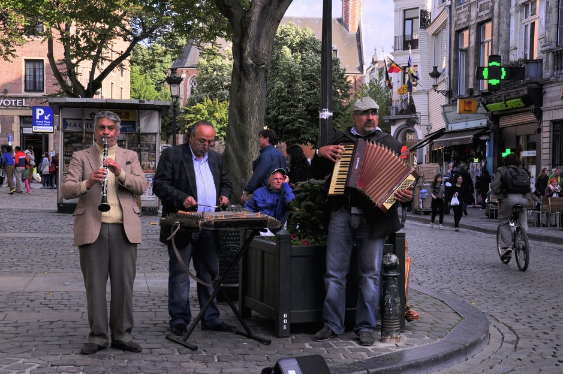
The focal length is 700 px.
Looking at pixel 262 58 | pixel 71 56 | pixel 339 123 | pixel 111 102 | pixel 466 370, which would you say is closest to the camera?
pixel 466 370

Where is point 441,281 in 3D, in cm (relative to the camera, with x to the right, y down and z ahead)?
(222, 132, 974)

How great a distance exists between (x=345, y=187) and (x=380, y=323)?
1.40 metres

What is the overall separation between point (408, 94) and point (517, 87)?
2292cm

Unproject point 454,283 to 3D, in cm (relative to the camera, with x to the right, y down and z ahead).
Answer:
(237, 132, 962)

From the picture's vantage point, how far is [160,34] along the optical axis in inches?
1014

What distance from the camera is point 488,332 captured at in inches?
261

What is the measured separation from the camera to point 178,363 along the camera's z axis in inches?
202

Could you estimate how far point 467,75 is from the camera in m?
31.6

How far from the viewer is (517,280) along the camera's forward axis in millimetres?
10098

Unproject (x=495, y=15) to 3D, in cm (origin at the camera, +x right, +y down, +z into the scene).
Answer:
(863, -690, 2832)

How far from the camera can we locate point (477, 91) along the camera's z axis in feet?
99.2

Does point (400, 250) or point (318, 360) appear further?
point (400, 250)

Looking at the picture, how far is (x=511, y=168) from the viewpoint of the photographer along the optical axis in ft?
38.1

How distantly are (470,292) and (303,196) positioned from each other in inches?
141

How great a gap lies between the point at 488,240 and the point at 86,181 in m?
12.7

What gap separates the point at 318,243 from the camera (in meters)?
6.21

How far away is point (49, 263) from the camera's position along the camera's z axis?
1010 centimetres

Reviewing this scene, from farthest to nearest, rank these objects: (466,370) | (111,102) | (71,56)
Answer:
1. (71,56)
2. (111,102)
3. (466,370)

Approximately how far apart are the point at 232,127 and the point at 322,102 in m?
1.92

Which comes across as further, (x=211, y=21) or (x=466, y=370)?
(x=211, y=21)

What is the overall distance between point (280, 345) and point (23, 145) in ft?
153

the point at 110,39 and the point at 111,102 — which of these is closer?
the point at 111,102
